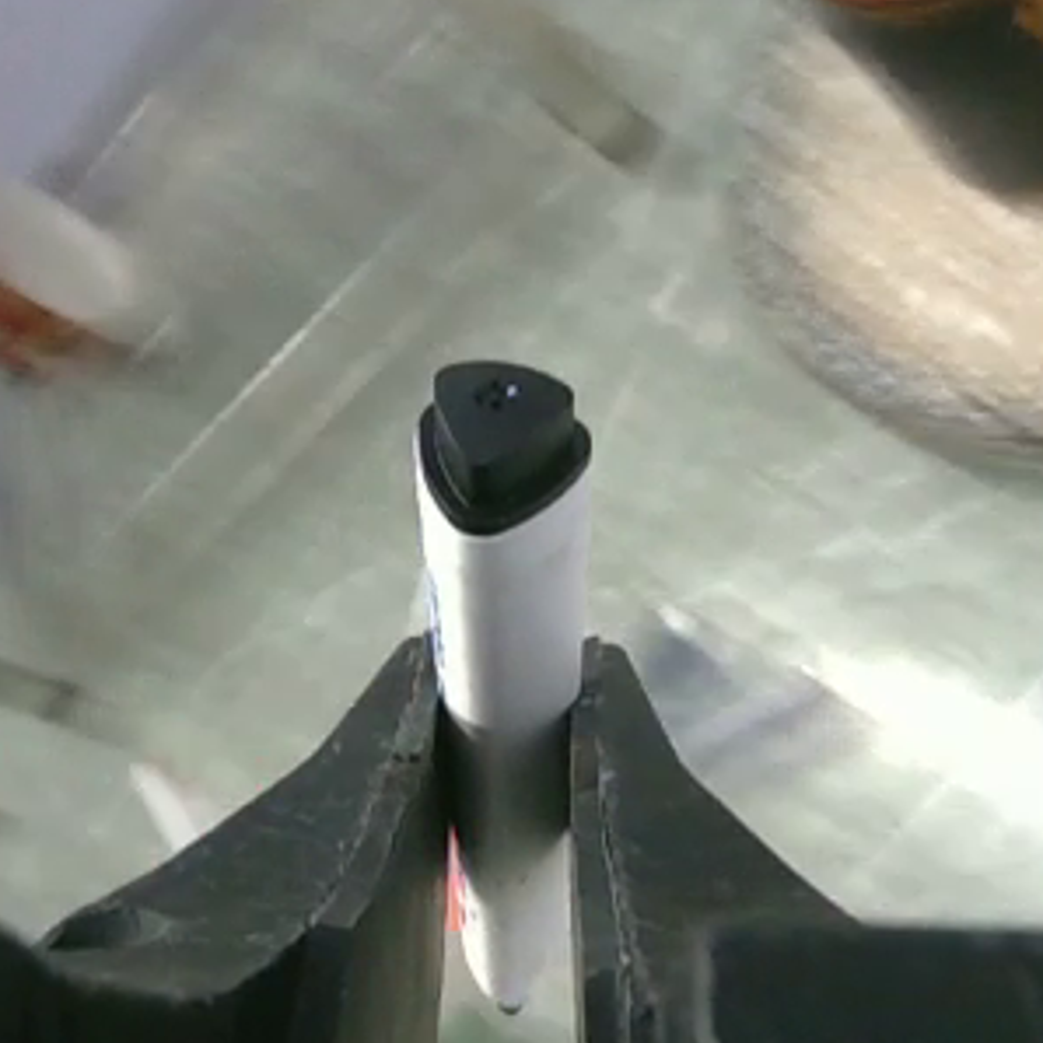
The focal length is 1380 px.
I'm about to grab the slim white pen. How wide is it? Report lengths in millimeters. Looks like 12 mm.
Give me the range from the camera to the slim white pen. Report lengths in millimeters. Depth: 107 mm.
